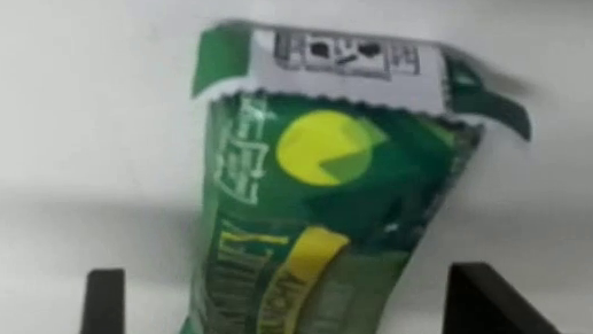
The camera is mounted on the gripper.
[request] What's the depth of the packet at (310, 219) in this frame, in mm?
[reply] 143 mm.
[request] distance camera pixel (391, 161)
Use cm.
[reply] 13.5 cm.
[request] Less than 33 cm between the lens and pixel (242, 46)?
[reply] Yes.
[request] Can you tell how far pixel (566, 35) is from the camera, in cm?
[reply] 14.7 cm.
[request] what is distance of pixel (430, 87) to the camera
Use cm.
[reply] 13.6 cm.
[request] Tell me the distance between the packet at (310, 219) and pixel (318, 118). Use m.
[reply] 0.021 m.
